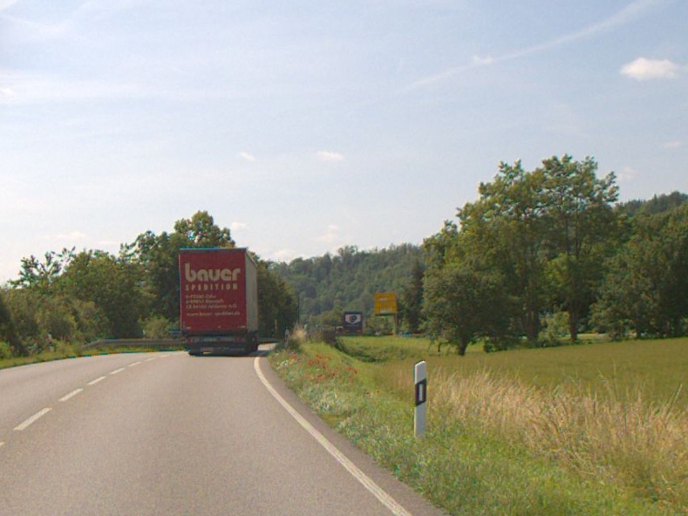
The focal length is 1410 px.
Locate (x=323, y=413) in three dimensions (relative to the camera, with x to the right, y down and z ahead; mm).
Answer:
(-302, 2186, 20881)

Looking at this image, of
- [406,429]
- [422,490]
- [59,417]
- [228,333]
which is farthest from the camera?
[228,333]

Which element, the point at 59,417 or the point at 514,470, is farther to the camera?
the point at 59,417

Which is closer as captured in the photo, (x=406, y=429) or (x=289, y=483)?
(x=289, y=483)

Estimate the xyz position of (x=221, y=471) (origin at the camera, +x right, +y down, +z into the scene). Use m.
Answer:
(-1.17, 1.94, 13.40)

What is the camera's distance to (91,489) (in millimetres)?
11865

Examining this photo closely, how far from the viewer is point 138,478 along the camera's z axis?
12.8 metres

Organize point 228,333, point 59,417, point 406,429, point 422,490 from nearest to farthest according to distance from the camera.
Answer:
point 422,490, point 406,429, point 59,417, point 228,333

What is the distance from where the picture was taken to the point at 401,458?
13730mm

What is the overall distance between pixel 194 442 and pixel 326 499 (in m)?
4.93

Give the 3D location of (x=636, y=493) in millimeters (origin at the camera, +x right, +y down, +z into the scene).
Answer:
(2195, 1710, 11004)

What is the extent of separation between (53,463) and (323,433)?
481cm

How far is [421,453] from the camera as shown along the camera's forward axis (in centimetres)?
1332

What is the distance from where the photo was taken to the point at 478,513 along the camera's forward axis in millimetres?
10474

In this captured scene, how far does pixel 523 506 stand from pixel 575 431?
20.9 feet

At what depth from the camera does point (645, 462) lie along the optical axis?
1294 centimetres

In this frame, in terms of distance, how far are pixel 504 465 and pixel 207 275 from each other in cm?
4101

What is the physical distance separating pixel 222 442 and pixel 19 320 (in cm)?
5095

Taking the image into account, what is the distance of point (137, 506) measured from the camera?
35.8ft

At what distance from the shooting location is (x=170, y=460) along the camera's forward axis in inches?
564

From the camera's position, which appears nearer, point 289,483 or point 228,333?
point 289,483

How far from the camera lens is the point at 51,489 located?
11733 mm

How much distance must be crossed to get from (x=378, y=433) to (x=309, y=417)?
432 cm
